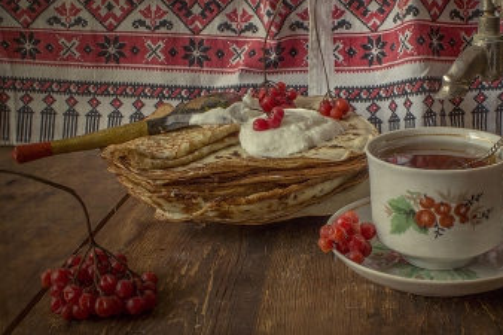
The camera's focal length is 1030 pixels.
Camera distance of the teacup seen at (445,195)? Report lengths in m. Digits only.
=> 0.601
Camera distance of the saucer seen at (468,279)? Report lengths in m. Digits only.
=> 0.607
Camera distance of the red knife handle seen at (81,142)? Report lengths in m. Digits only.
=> 0.744
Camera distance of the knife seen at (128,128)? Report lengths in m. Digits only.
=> 0.757
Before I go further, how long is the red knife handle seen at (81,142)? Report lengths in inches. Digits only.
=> 3.9
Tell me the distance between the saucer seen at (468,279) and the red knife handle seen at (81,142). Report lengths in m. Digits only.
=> 0.305
